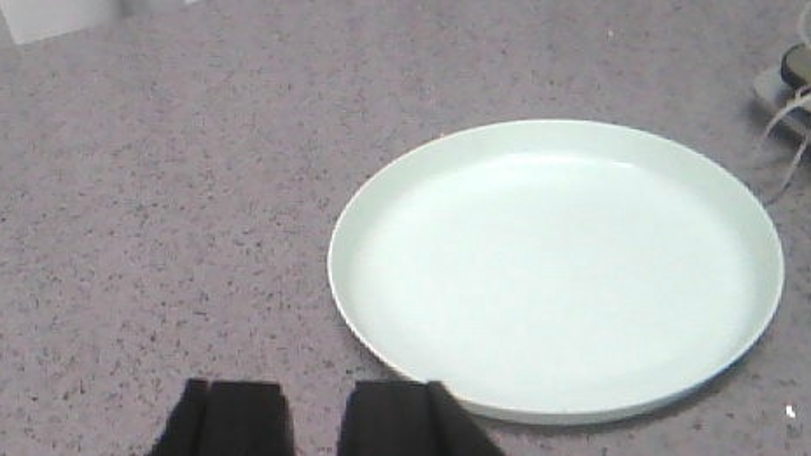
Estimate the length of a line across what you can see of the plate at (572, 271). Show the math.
Real size ≈ 17.9 cm
Edge pixels: (329, 272), (783, 272)
Size in pixels = 783 - 329 = 454 px
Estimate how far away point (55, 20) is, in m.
0.650
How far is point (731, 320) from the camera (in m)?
0.337
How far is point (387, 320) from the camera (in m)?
0.363
